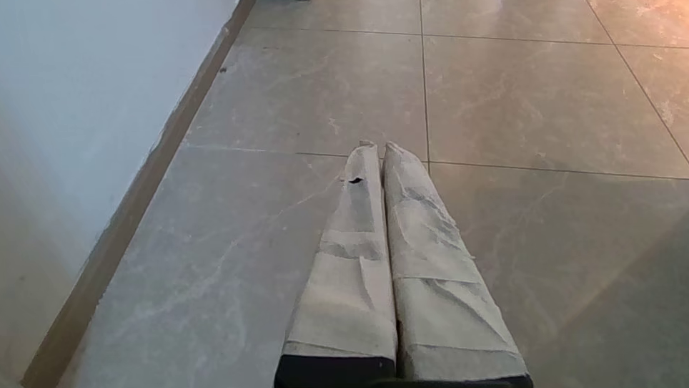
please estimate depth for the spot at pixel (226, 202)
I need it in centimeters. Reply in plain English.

From the viewpoint of this photo, the spot at pixel (226, 202) is 99.2 centimetres away.

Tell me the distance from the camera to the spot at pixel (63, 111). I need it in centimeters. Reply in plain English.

From the viewpoint of this photo, the spot at pixel (63, 111) is 71.2 centimetres away.

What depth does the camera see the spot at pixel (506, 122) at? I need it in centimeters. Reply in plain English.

In camera coordinates, the spot at pixel (506, 122) has a depth of 119.0 centimetres.

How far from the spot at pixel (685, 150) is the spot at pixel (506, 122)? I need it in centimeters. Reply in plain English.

The real-world distance between the spot at pixel (506, 122) and the spot at pixel (685, 150) is approximately 41.6 centimetres.

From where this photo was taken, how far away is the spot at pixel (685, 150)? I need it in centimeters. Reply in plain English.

The picture puts the spot at pixel (685, 150) at a depth of 112.0 centimetres.

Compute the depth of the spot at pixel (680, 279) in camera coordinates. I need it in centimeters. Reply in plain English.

In camera coordinates, the spot at pixel (680, 279) has a depth of 87.3 centimetres.

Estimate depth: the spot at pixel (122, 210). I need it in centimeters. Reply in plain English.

From the lens, the spot at pixel (122, 210) is about 88.5 centimetres away.

